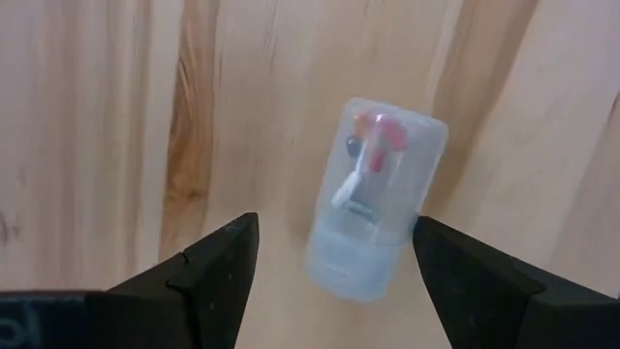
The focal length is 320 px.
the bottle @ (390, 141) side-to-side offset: right by 14 millimeters
